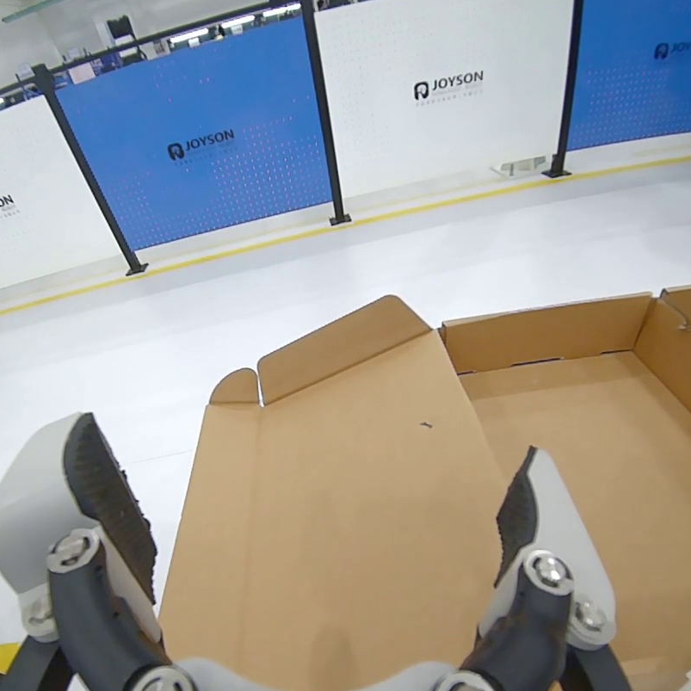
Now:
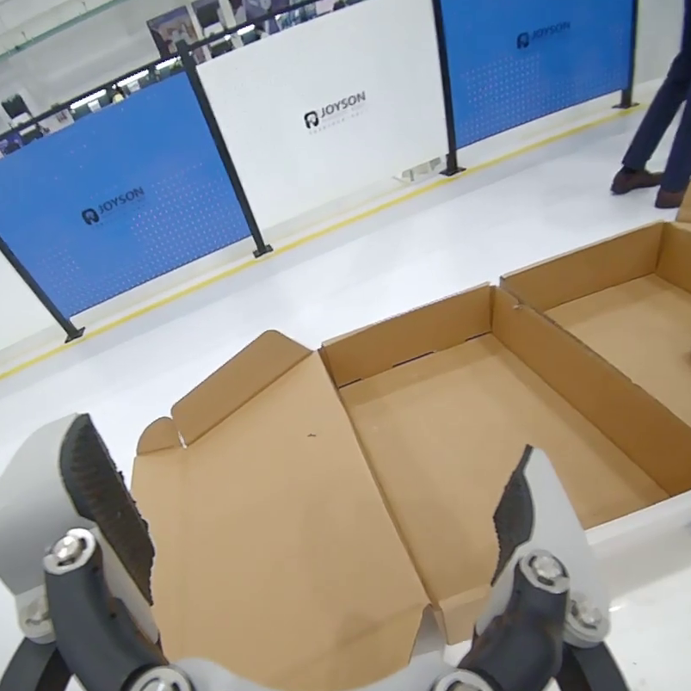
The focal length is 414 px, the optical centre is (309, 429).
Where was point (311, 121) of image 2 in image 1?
[421, 92]
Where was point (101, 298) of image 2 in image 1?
[170, 237]
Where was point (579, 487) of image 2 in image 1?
out of view
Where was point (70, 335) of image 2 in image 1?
[133, 268]
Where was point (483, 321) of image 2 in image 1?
[628, 336]
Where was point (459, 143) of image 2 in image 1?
[570, 145]
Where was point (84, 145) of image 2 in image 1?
[181, 78]
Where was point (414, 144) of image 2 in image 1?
[522, 136]
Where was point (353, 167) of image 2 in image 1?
[452, 149]
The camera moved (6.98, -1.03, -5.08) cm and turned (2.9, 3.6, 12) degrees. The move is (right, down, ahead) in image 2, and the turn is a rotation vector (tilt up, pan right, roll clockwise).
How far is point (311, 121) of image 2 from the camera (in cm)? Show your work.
Match in image 1: (421, 92)
Lens distortion: too large to triangulate
Depth ~ 225.0 cm
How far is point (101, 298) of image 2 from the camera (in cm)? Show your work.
Match in image 1: (170, 237)
Lens distortion: small
With the camera's turn undone = (170, 237) rotated by (-2.9, -3.6, -12) degrees = (108, 293)
Parallax in x = 108 - 101 = 7 px, too small to triangulate
Depth ~ 234.6 cm
